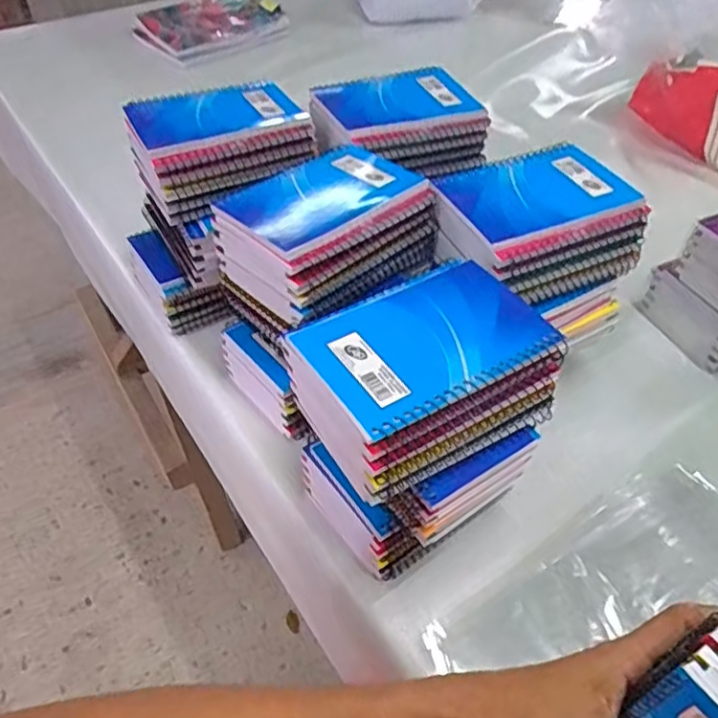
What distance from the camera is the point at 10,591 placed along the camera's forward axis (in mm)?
1162

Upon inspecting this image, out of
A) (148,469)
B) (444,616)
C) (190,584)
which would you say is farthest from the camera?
(148,469)

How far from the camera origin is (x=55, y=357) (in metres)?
1.49

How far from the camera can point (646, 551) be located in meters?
0.45

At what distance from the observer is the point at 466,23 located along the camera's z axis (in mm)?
971

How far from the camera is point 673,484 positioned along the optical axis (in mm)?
479

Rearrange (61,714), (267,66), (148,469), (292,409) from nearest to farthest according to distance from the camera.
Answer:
(61,714)
(292,409)
(267,66)
(148,469)

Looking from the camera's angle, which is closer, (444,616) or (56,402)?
(444,616)

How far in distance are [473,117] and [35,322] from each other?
1378 millimetres

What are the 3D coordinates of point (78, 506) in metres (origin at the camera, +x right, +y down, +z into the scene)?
(-0.561, 0.296, 1.281)

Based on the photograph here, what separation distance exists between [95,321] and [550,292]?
51.28 inches

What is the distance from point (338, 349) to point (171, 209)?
220 mm

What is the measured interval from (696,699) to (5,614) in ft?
3.93

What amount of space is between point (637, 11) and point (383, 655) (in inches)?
27.47

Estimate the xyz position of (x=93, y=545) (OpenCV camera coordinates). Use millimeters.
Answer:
(-508, 356, 1222)

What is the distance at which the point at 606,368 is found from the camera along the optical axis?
1.838 feet

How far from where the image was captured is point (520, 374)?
349 mm

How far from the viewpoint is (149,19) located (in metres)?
0.88

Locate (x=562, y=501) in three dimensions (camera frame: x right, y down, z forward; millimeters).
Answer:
(150, 105, 472)

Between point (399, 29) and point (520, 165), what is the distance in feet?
2.00

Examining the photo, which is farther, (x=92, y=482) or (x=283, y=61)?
(x=92, y=482)

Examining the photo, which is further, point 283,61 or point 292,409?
point 283,61

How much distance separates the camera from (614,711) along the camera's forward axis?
1.079 feet
